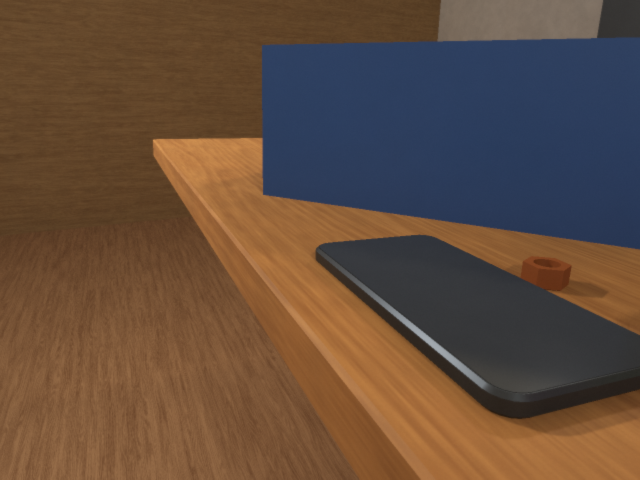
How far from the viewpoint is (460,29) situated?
3.922m

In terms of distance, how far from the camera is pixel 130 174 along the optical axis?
322.4 cm

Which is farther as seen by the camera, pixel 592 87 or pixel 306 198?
pixel 306 198

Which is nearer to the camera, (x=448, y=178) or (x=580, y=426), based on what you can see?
(x=580, y=426)

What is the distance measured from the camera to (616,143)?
303mm

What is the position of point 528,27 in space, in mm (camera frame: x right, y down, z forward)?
(1387, -1413, 3413)

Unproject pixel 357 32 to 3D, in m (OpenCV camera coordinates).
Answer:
(0.275, -1.522, 3.764)

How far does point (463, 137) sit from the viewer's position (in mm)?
345

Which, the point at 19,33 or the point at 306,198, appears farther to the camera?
the point at 19,33

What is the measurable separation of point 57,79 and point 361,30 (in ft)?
6.859

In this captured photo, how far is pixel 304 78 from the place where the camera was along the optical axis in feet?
1.288

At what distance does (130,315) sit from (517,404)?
2.017 metres

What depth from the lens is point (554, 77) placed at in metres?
0.310

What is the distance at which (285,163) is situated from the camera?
41.9cm

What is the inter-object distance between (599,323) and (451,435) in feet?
0.285

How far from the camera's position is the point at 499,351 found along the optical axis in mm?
166

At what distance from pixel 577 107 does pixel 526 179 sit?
2.02 inches

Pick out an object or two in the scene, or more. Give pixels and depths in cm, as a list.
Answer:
- phone (488, 325): 18.5 cm
